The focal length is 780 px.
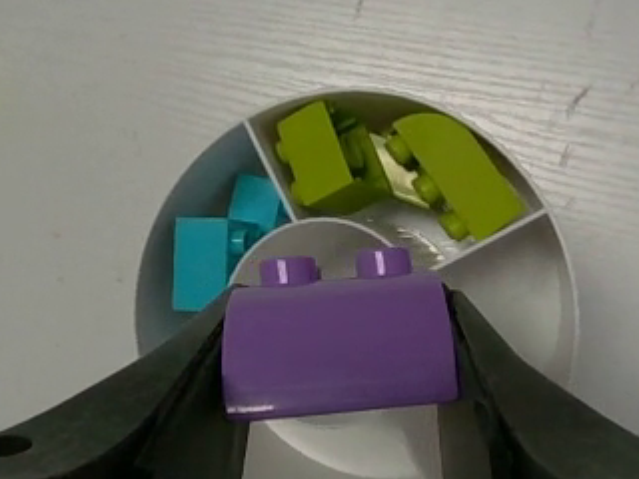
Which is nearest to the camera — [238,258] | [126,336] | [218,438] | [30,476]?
[30,476]

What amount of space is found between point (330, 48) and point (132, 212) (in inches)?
4.78

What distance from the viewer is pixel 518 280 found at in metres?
0.276

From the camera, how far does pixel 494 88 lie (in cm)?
33.4

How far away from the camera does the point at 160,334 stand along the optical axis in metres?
0.283

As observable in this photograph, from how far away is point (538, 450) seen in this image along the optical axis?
7.5 centimetres

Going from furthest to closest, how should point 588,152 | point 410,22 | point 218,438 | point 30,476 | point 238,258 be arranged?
point 410,22 > point 588,152 > point 238,258 > point 218,438 > point 30,476

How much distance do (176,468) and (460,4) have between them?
0.292 meters

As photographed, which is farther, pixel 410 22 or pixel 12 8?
pixel 12 8

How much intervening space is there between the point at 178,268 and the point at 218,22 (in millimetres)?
147

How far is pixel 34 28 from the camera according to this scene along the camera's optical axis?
0.394 m

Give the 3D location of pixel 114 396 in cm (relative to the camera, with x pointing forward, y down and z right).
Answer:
(9.6, 1.9, -2.4)

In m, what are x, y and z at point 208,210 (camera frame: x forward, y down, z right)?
(0.285, -0.011, -0.039)

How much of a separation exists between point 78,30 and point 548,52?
22.4cm

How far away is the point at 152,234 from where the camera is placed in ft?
0.893

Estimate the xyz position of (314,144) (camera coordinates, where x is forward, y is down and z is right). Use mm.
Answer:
(261, -32, -1)

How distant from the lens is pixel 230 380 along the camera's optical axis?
0.114 m

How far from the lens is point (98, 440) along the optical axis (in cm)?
8.1

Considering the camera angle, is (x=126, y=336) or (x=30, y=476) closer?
(x=30, y=476)

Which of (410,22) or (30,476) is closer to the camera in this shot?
(30,476)

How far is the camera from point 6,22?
39.8cm

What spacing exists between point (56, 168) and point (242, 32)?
0.371 feet

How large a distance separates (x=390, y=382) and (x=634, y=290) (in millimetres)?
241
